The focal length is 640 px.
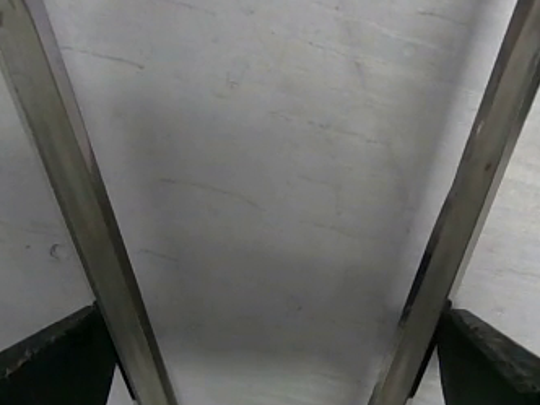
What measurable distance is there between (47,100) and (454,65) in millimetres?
81

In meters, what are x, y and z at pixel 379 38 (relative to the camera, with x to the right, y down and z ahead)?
(0.021, -0.031, 0.123)

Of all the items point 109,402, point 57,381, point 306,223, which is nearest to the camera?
point 57,381

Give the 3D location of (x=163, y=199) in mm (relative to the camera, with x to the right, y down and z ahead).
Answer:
(-23, -1, 139)

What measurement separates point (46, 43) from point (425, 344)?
105mm

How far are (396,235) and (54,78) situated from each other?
0.254 feet

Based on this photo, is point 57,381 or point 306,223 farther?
point 306,223

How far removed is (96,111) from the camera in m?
0.13

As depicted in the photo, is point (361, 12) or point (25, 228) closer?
point (361, 12)

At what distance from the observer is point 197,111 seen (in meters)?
0.13

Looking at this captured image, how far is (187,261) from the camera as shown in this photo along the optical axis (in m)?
0.14

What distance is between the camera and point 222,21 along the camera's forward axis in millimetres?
124

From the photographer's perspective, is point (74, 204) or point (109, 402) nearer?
point (74, 204)

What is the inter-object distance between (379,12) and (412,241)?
4.9 centimetres

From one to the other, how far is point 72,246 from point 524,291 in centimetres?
10.3

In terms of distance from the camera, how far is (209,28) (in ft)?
0.41

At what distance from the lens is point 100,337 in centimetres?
14.2

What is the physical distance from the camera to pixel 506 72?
12.4cm

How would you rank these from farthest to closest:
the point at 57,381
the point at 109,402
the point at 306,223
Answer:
1. the point at 109,402
2. the point at 306,223
3. the point at 57,381

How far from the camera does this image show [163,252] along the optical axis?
5.66 inches

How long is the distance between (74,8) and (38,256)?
0.06 m

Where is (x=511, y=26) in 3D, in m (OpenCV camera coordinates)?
(0.046, -0.033, 0.121)

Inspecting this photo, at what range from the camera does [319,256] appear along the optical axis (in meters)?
0.14
